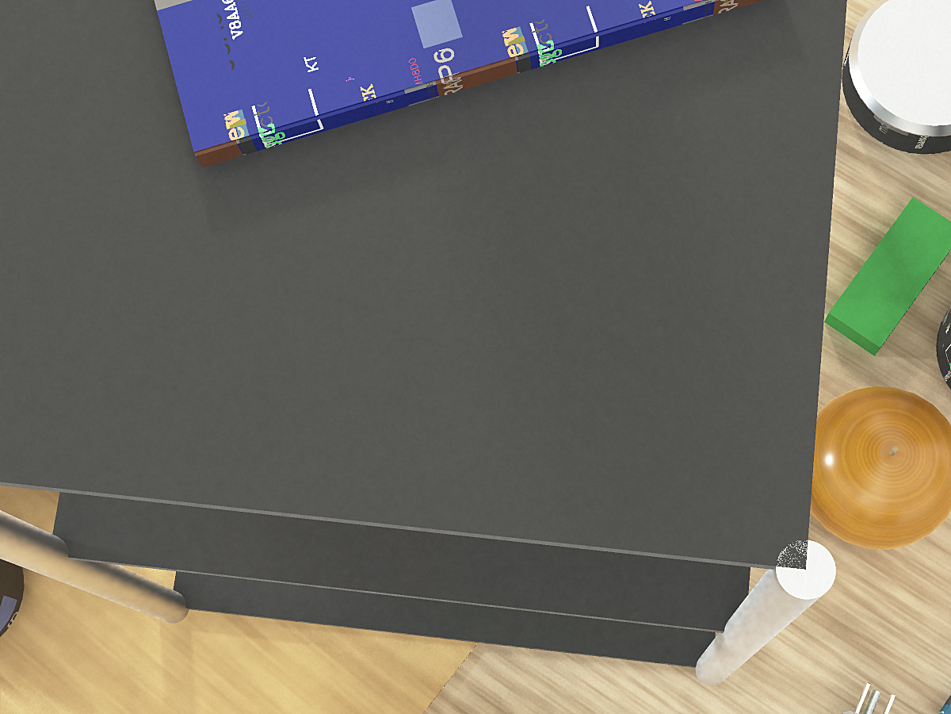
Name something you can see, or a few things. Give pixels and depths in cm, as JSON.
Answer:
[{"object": "block", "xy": [892, 277], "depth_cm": 86.9}]

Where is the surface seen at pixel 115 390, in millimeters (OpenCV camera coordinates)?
(-102, 10, 481)

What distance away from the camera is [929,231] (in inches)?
34.38

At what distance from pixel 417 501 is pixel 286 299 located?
7.0cm

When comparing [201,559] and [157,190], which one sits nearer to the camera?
[157,190]

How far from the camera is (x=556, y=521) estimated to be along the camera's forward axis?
0.46 metres

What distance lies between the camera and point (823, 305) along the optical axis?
472 millimetres

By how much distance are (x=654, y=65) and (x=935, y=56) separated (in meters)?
0.43

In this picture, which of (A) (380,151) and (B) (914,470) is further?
(B) (914,470)

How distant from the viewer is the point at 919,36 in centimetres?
88.1

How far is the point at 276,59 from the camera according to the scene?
1.611ft

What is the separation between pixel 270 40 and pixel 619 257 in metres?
0.12

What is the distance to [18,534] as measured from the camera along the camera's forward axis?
0.61 meters

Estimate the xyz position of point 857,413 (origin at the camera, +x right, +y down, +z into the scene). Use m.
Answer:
(0.181, 0.027, 0.803)

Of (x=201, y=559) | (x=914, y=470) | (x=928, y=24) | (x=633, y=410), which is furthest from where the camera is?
(x=928, y=24)

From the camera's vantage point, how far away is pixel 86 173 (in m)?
0.50

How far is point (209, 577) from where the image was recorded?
0.86 meters
